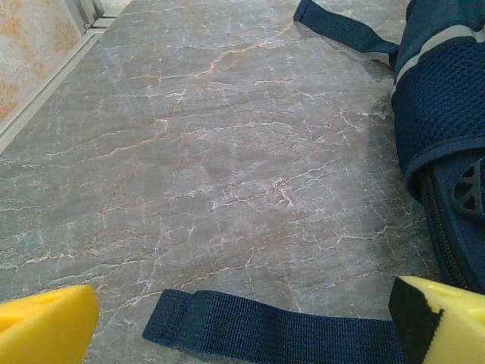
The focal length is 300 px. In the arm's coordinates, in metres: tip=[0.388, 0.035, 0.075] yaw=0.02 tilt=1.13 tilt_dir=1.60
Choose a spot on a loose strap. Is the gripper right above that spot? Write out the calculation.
Loose strap: at (227, 325)
Spot straight below the gripper: (247, 336)
Gap right in the image ≈ -0.010 m
Gap up in the image ≈ 0.004 m
Image right, in the arm's axes = (cos(yaw), sin(yaw)) = (cos(0.02), sin(0.02)) = (1.000, 0.020)
Image up, in the arm's axes = (-sin(yaw), cos(yaw)) = (-0.020, 1.000)
Move = gap right · image right + gap up · image up = -0.010 · (1.000, 0.020) + 0.004 · (-0.020, 1.000) = (-0.010, 0.004) m
Goal = tip + move = (0.388, 0.035) + (-0.010, 0.004) = (0.378, 0.039) m
Length of the move = √((-0.010)² + 0.004²) = 0.011 m
Lined up (within 0.02 m)? 0.011 < 0.02, so yes
